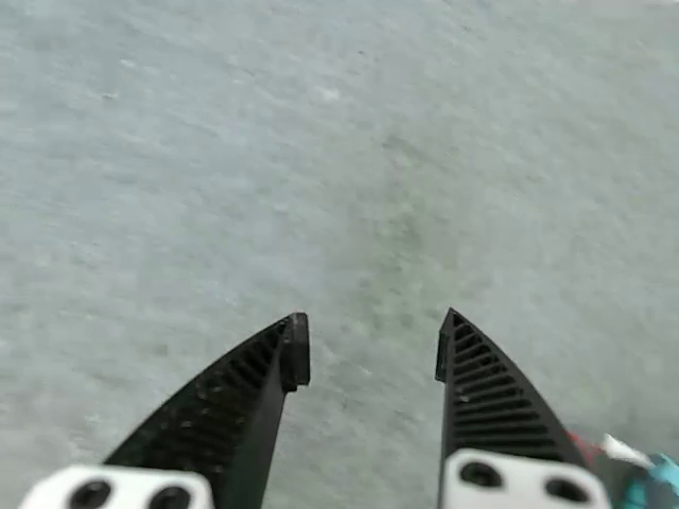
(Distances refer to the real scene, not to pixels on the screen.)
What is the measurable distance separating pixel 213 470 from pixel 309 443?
0.773 feet

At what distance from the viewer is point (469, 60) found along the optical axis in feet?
1.33

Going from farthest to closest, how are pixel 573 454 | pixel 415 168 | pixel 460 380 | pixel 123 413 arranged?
1. pixel 415 168
2. pixel 123 413
3. pixel 460 380
4. pixel 573 454

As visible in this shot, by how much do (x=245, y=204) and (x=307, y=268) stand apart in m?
0.06

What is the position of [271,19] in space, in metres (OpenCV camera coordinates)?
(-0.042, -0.176, 0.374)

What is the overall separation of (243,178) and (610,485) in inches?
12.32

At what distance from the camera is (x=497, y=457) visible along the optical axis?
0.08 m

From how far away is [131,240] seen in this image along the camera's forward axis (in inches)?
12.27

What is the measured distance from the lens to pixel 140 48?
0.35m

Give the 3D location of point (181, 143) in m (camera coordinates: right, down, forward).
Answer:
(-0.099, -0.072, 0.334)

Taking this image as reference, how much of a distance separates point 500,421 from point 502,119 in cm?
35.5

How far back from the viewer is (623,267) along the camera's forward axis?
1.271ft

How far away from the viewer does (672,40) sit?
456 mm

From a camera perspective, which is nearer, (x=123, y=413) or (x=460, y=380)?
(x=460, y=380)

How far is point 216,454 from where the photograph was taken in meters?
0.09

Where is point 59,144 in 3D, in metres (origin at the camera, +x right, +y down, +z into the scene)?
(-0.174, -0.068, 0.318)

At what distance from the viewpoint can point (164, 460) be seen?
8.3cm

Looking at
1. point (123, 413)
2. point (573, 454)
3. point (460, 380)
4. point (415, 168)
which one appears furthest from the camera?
point (415, 168)

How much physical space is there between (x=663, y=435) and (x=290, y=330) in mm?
367

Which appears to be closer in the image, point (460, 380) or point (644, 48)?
point (460, 380)

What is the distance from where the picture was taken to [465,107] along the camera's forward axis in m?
0.39

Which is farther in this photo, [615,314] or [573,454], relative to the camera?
[615,314]

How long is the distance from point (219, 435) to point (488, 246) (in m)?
0.31
